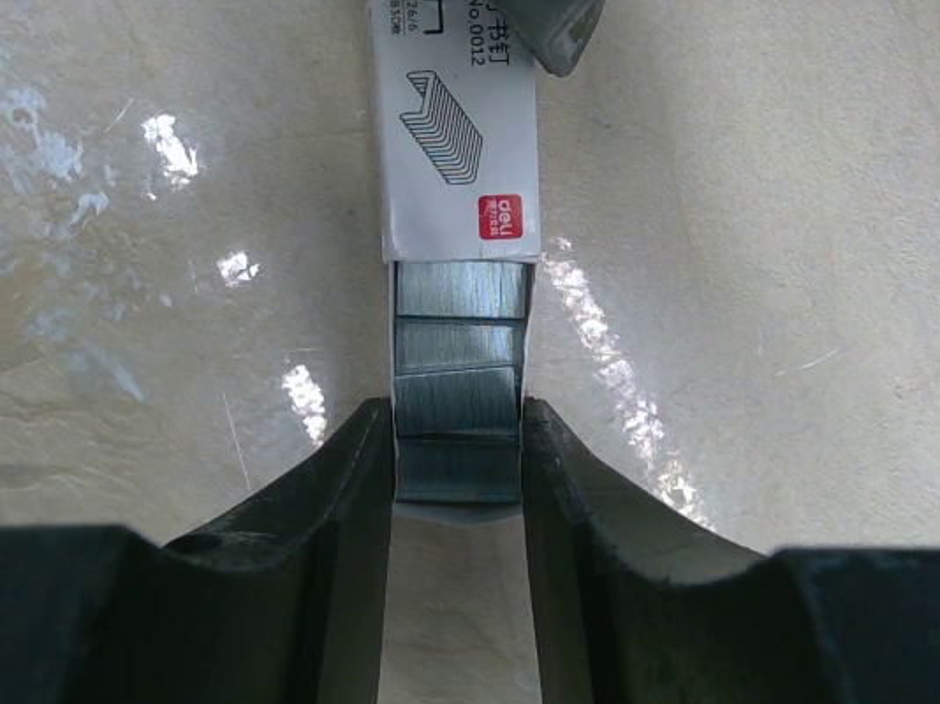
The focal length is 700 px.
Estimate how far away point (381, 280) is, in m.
0.15
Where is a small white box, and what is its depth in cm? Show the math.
Position in the image: (456, 78)
Endpoints: (380, 128), (536, 122)
Size in the image = sqrt((536 - 380)^2 + (128 - 122)^2) = 156 px
Physical size: about 3.0 cm
Depth = focal length * physical size / size in the image = 700 * 3.0 / 156 = 13.5 cm
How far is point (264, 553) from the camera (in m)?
0.07
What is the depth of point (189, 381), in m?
0.15
